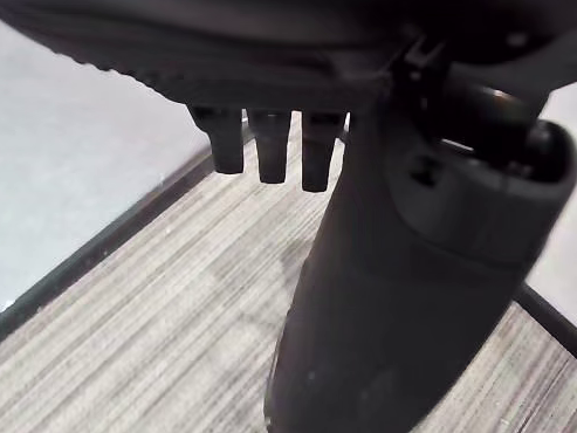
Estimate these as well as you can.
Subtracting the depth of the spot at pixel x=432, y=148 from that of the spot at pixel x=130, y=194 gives 21.0 inches.
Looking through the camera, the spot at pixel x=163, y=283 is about 25.9 inches away.
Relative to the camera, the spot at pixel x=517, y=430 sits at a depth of 21.8 inches.
